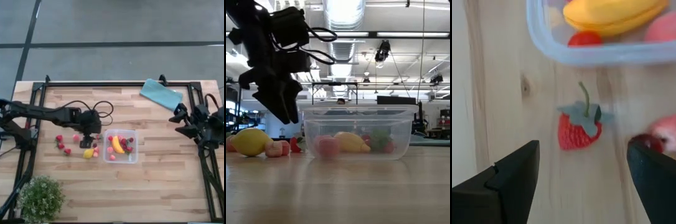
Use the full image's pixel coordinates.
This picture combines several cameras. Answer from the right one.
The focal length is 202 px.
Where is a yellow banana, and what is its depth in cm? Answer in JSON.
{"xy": [613, 14], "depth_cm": 13.7}
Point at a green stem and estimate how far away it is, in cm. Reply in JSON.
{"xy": [587, 99], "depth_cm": 15.6}
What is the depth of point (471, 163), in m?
0.158
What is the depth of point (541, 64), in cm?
16.4
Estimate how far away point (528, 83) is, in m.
0.162
